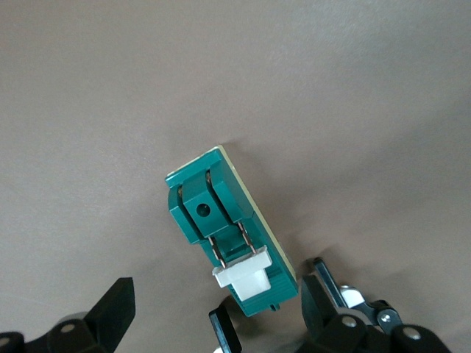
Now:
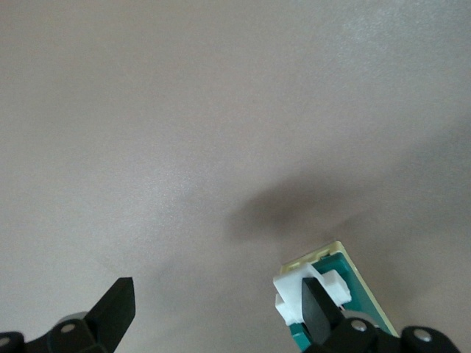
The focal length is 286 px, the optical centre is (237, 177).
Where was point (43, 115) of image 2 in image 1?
out of view
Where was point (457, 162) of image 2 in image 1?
[309, 73]
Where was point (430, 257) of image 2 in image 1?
[291, 156]
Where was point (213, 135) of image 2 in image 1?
[111, 47]
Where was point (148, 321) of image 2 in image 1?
[50, 237]
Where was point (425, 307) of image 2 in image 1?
[289, 200]
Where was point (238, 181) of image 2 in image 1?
[134, 91]
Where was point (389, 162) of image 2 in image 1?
[259, 74]
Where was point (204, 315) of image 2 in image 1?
[105, 224]
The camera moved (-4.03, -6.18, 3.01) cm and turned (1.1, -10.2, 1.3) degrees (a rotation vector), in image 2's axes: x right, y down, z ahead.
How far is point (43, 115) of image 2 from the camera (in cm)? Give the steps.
In image 1: out of view, so can't triangulate
Depth by eye ≈ 23.0 cm
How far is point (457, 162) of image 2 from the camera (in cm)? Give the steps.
In image 1: (309, 73)
Lens distortion: small
With the camera's turn undone = (309, 73) rotated by (-1.1, 10.2, -1.3) degrees = (363, 71)
Parallax in x = 363 - 457 = -94 px
Pixels from centre = 363 - 237 = 126 px
Depth = (focal length × move right - pixels from centre × move ahead) / parallax = (286 × (-4.03) - 126 × 3.01) / (-94) = (-1152.58 - 379.26) / (-94) = -1531.84 / (-94) = 16.3 cm
